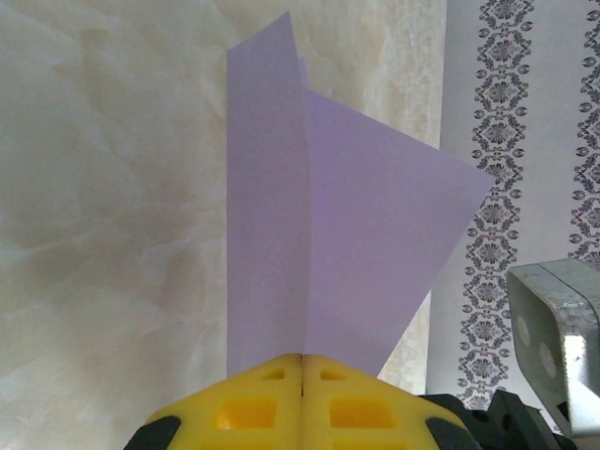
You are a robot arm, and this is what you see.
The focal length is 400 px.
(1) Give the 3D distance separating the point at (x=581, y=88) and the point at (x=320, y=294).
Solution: 60.5 centimetres.
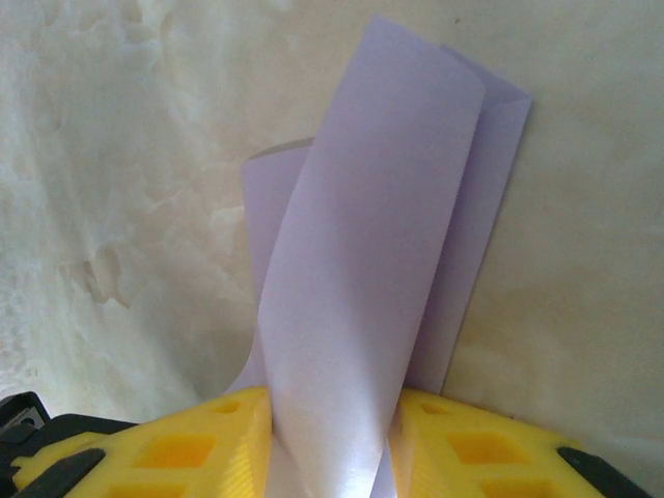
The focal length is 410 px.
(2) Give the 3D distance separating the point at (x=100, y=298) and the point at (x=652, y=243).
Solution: 20.6 centimetres.
